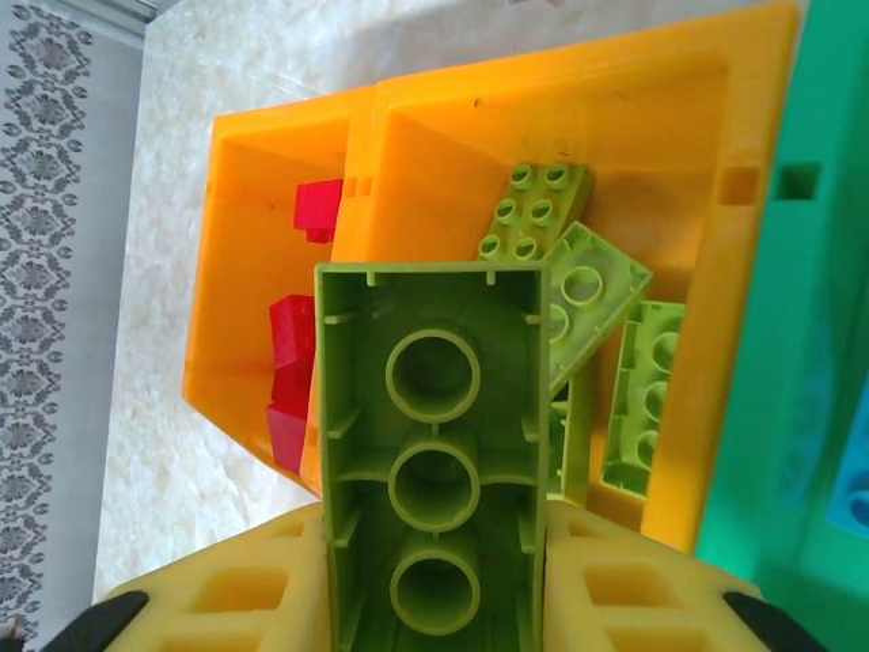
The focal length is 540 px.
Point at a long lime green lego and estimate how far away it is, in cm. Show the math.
Location: (432, 349)
Edges: (322, 457), (547, 457)
Apparent size = 547 − 322 = 225 px
Real size ≈ 3.2 cm
Depth = focal length × real size ÷ apparent size = 540 × 3.2 ÷ 225 = 7.7 cm
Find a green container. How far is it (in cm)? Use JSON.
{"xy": [767, 533], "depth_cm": 9.7}
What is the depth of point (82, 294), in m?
0.615
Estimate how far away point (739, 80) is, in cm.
10.2
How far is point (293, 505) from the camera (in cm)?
33.7
